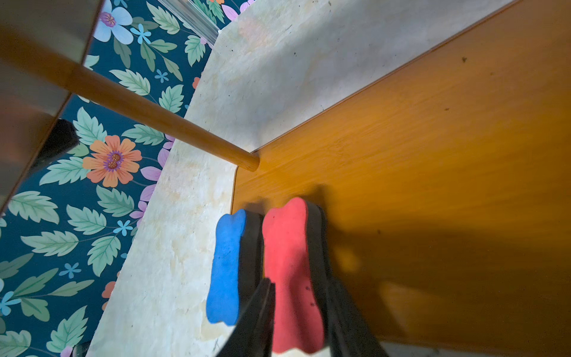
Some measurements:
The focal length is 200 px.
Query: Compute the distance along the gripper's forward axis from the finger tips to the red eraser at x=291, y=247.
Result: About 19 mm, forward only.
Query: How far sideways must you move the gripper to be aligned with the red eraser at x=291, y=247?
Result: Should be 2 mm left.
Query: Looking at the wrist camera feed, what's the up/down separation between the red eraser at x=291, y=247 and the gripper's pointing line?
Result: Jog 5 mm up.
